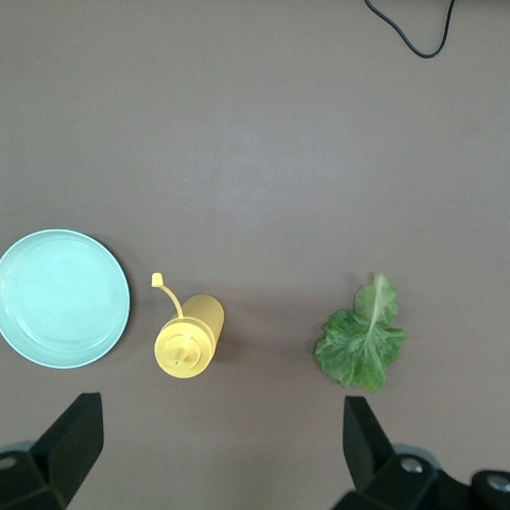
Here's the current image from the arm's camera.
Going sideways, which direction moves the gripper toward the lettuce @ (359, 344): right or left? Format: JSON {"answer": "right"}
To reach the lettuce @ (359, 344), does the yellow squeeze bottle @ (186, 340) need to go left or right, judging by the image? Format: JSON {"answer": "right"}
